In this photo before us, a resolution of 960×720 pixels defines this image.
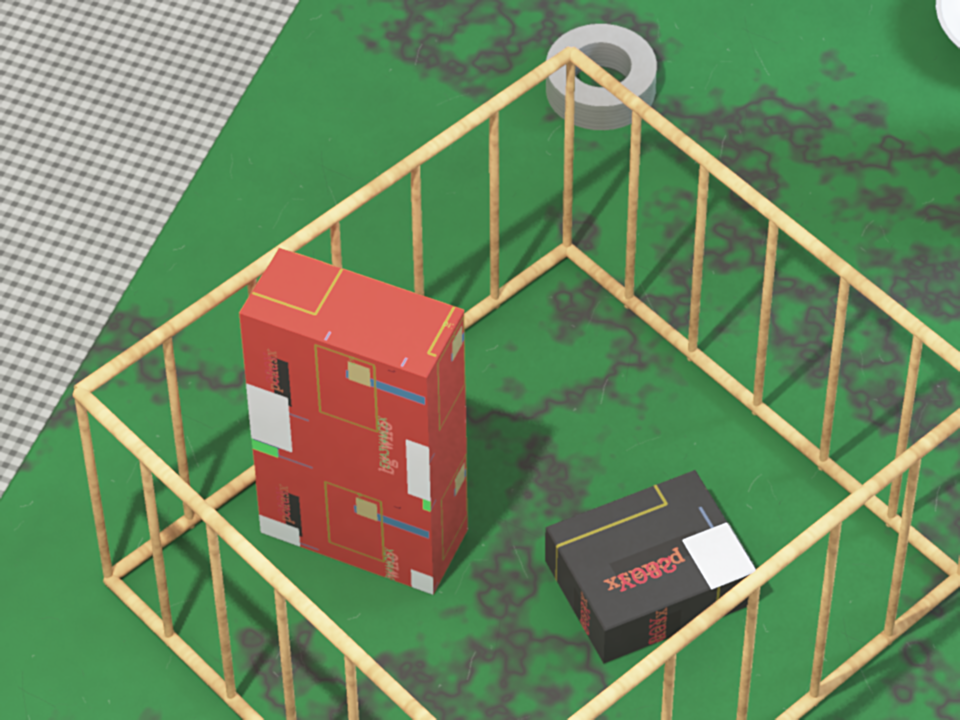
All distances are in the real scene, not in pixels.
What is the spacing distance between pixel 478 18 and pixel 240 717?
1.483 feet

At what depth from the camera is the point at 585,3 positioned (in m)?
1.90

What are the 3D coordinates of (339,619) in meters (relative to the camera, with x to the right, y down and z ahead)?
(-0.066, 0.122, 1.662)

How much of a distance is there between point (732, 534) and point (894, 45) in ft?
1.16

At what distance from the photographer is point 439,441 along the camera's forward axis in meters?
1.59

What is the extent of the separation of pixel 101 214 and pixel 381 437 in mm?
1055

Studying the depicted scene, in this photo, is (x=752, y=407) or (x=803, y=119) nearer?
(x=752, y=407)

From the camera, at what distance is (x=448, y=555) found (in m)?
1.67

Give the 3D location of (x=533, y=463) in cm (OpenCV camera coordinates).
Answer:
(2.6, 5.0, 171.6)

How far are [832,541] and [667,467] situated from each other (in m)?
0.20

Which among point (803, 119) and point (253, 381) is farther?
point (803, 119)

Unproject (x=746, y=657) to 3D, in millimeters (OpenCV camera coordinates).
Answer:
(116, 130, 1536)

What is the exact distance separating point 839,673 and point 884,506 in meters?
0.10

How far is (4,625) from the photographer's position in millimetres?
1661

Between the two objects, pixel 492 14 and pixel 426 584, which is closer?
pixel 426 584

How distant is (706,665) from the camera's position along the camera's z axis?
1645 millimetres

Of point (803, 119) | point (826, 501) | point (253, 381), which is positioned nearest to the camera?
point (253, 381)

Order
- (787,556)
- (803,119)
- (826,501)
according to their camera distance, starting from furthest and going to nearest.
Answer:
(803,119)
(826,501)
(787,556)

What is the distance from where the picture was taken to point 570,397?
1.74m

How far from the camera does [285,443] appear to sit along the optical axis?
5.322 ft

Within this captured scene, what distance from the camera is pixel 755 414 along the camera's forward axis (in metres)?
1.73

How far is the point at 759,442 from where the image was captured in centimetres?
172.3

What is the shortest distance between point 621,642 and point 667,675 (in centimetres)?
15.2
